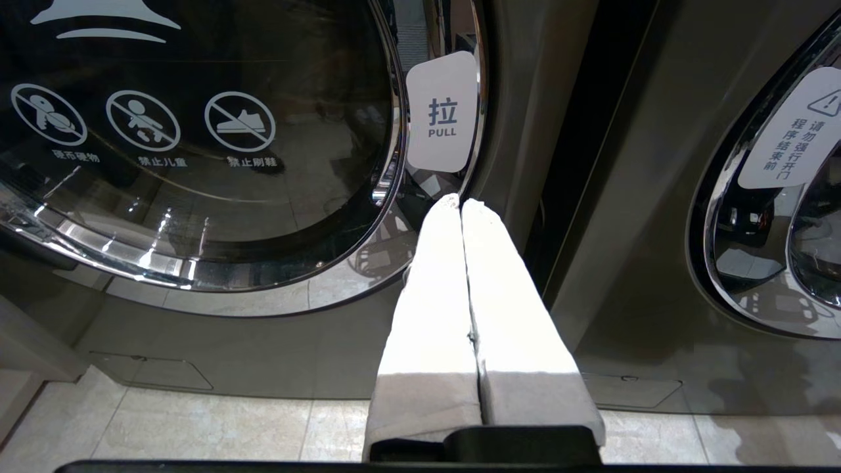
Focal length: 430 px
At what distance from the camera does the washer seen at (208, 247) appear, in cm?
45.0cm
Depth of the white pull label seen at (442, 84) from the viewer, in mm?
303mm
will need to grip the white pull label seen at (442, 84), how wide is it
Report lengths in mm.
49mm
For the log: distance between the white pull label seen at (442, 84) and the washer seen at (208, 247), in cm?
30.2cm
